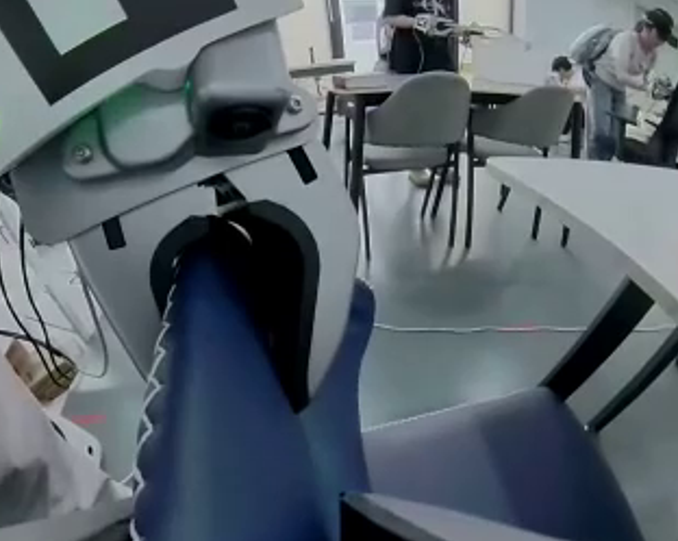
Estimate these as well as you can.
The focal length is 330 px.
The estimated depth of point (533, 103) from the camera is 120.9 cm.
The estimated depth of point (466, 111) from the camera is 124.3 cm.
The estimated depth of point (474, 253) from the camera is 160.4 cm.
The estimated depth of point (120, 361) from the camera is 111.8 cm.
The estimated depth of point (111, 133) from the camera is 10.5 cm.
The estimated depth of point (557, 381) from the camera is 55.0 cm.
